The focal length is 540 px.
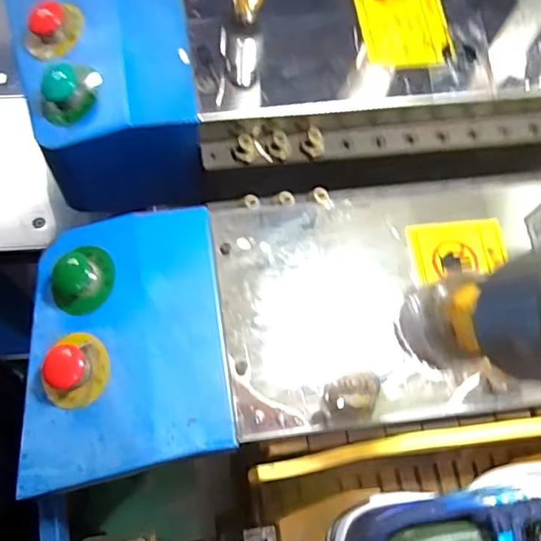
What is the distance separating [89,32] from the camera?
0.51 m

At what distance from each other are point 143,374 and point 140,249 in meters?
0.10

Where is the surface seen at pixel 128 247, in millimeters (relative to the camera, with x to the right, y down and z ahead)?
(-116, -16, 439)

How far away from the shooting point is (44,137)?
1.566ft

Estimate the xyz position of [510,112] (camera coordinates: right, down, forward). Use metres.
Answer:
(0.222, -0.143, 0.540)

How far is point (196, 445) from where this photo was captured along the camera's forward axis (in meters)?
0.38

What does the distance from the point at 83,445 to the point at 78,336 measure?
0.09m

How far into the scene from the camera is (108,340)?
1.350 feet

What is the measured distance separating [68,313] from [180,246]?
0.11 meters

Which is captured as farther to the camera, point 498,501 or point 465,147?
point 465,147

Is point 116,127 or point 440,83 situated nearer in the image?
point 116,127

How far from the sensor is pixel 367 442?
1.342 feet

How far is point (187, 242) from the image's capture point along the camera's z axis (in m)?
0.44

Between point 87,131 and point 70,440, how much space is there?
0.843 feet

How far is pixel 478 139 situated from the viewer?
0.54 metres

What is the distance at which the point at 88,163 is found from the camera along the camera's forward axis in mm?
496

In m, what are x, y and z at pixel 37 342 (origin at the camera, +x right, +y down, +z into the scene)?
(-0.188, 0.060, 0.422)

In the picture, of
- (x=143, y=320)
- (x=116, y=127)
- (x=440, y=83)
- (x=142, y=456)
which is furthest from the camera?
(x=440, y=83)

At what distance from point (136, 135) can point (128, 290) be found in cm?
13.7

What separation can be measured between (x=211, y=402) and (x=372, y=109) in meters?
0.29

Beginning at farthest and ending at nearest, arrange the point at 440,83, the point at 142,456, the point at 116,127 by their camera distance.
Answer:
the point at 440,83 > the point at 116,127 > the point at 142,456

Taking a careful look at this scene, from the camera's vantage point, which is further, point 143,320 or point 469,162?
point 469,162

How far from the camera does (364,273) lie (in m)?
0.45
